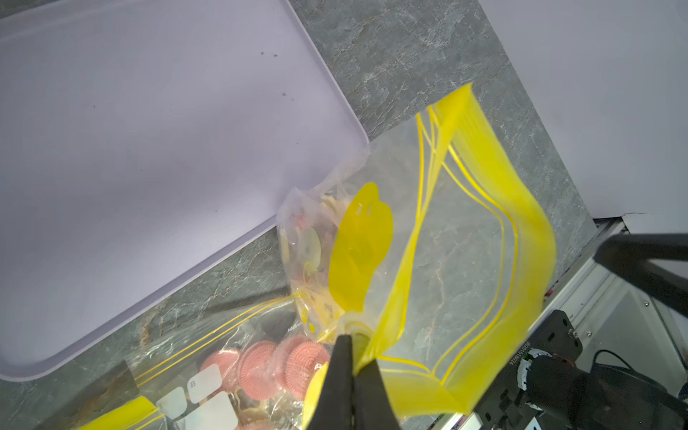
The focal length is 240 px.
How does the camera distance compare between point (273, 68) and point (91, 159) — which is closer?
point (91, 159)

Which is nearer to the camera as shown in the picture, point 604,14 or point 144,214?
point 144,214

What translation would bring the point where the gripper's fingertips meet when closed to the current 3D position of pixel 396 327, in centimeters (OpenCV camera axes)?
(2.0, -0.6, 0.4)

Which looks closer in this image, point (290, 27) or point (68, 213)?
point (68, 213)

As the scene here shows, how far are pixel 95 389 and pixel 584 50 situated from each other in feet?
2.26

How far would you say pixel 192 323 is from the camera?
23.5 cm

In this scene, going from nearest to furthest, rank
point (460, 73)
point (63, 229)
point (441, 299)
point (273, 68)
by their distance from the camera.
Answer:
point (63, 229) → point (273, 68) → point (441, 299) → point (460, 73)

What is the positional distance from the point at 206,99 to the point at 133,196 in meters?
0.12

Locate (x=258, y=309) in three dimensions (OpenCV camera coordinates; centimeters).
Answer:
(-9.2, 9.6, 25.2)

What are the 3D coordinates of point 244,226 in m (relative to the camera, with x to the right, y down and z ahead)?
(-0.108, 0.015, 0.255)

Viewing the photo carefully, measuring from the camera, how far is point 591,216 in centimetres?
40.9

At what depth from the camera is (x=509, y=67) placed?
0.40 metres

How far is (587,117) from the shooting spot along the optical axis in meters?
0.38

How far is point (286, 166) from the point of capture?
273mm

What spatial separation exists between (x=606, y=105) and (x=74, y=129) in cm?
65.5

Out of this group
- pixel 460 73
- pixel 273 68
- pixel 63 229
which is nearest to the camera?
pixel 63 229

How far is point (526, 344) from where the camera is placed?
336 mm

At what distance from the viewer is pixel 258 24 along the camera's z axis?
282 mm

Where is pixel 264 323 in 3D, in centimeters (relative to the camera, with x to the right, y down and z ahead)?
(-8.6, 10.9, 25.2)

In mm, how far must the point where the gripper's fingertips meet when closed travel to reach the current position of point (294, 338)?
167

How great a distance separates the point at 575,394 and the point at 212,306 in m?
0.39

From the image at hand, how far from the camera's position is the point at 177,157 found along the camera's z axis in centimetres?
24.4

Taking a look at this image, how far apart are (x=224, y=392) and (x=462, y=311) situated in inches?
10.85

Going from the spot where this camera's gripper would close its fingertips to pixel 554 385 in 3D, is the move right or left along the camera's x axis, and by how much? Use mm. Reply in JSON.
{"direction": "right", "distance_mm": 238}

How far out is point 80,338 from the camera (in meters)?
0.21

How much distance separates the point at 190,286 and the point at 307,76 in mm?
252

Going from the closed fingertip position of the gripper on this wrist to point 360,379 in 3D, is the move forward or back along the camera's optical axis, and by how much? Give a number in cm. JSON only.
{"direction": "back", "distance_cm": 2.4}
